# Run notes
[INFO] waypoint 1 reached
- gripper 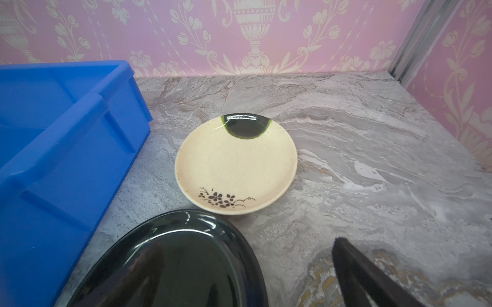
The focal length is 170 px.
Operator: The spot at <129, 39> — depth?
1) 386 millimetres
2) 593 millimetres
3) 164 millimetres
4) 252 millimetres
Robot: 1
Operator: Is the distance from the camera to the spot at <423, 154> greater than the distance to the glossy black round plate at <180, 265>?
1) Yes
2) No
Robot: 1
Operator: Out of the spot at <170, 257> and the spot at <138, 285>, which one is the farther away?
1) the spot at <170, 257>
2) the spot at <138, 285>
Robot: 1
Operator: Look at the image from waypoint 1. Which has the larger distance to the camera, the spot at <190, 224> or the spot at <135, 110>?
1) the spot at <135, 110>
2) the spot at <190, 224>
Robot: 1
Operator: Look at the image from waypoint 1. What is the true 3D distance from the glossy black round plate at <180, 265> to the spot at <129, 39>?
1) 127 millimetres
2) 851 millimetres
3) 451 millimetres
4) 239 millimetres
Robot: 3
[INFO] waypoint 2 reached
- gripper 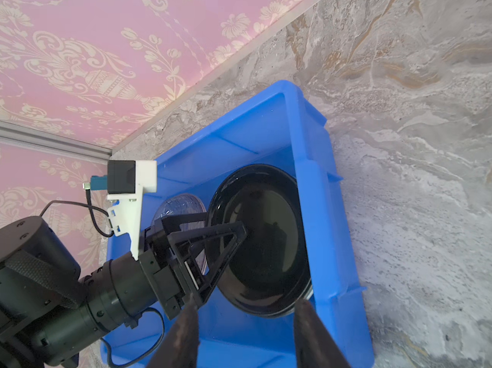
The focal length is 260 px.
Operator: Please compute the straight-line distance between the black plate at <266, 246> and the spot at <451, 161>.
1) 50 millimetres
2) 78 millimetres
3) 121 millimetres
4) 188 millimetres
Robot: 4
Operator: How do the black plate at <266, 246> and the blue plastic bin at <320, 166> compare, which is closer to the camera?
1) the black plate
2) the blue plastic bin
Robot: 2
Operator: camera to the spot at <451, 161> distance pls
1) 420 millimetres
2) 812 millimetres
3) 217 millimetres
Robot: 3
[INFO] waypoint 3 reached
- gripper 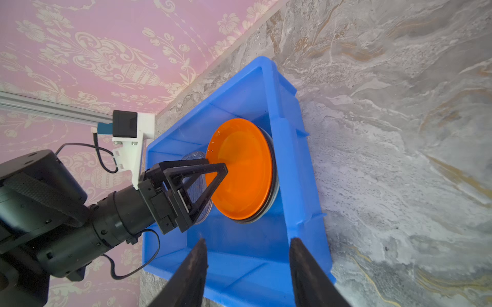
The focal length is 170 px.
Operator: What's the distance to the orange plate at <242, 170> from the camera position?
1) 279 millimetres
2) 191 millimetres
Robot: 1
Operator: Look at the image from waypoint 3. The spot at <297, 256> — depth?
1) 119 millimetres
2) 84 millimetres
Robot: 2
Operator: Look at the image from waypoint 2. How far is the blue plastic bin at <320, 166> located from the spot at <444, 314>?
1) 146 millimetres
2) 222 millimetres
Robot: 1
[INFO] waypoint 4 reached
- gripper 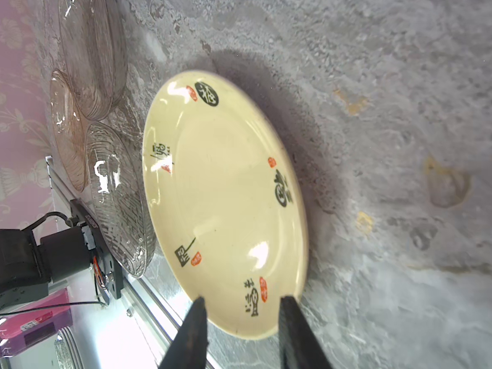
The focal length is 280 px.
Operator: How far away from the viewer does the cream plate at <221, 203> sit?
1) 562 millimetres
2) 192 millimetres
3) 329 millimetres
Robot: 2
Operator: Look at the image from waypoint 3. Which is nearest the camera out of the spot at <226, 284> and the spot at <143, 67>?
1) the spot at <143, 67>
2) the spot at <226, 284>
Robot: 2
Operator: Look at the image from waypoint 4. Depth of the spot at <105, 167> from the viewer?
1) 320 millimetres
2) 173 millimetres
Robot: 1
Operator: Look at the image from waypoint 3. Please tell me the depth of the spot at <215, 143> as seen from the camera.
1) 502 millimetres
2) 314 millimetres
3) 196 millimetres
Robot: 2
